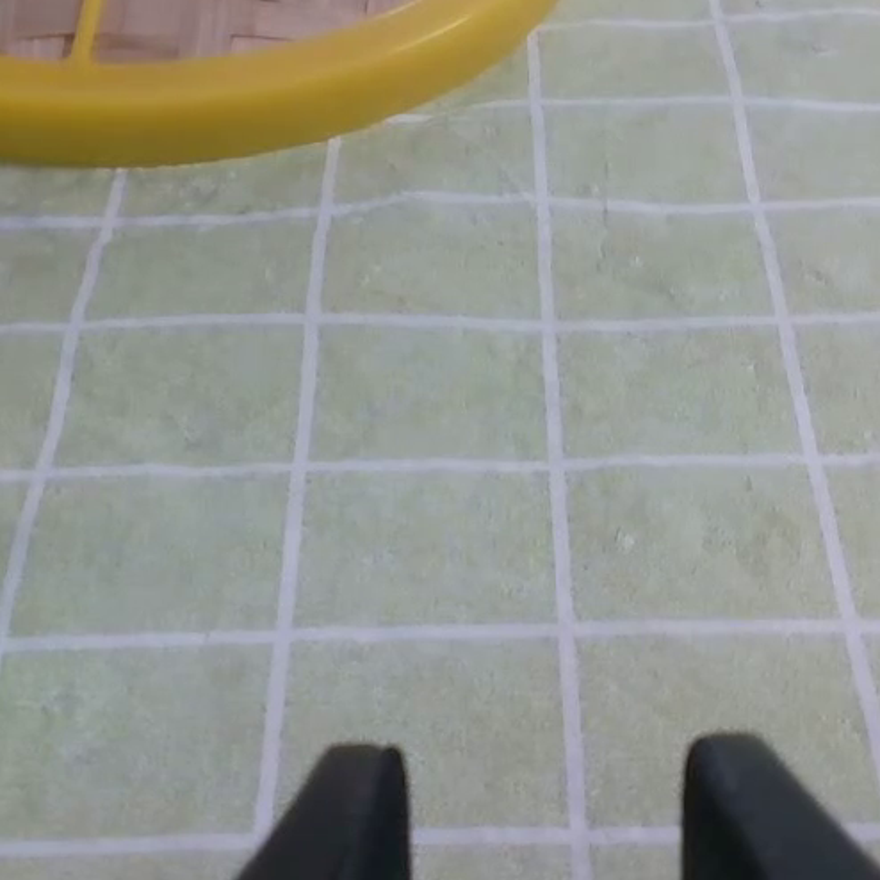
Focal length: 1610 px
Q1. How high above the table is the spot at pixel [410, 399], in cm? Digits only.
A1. 0.0

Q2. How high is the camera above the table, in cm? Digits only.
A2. 21.5

